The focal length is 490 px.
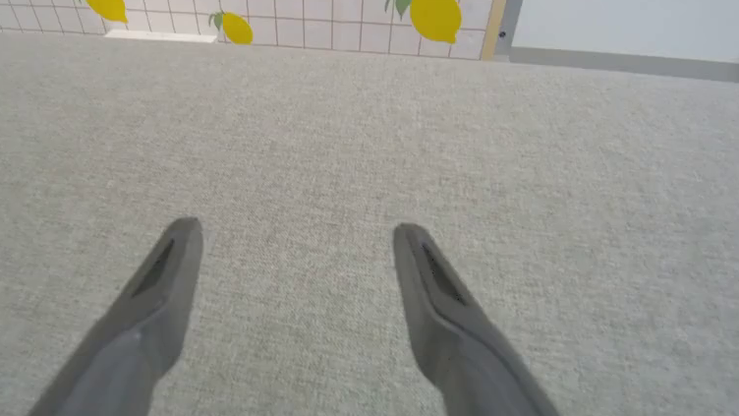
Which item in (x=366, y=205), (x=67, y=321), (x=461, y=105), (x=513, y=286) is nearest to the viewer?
(x=67, y=321)

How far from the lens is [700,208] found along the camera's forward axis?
21.3 centimetres

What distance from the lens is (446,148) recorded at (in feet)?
0.756

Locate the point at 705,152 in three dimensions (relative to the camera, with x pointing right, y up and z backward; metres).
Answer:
(0.150, 0.025, -0.246)

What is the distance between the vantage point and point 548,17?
0.915 metres

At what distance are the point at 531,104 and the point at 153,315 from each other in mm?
241

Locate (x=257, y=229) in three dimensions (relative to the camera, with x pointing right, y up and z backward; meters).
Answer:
(-0.041, -0.008, -0.179)

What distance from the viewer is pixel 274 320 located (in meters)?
0.152

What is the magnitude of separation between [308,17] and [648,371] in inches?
29.47

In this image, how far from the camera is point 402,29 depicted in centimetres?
78.9

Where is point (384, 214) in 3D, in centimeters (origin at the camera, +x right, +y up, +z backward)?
(0.6, -0.3, -19.2)

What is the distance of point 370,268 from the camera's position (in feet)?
0.560

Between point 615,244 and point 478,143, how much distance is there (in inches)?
2.81

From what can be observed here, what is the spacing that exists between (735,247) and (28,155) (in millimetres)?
290

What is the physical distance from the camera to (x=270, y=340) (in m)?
0.146

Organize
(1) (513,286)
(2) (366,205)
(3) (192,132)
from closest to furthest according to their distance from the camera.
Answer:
(1) (513,286) < (2) (366,205) < (3) (192,132)

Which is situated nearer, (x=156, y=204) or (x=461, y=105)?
(x=156, y=204)

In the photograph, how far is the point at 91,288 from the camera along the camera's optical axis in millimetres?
152

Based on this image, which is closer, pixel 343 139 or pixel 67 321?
pixel 67 321

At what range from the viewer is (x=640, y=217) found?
205mm

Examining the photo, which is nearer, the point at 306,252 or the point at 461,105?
the point at 306,252
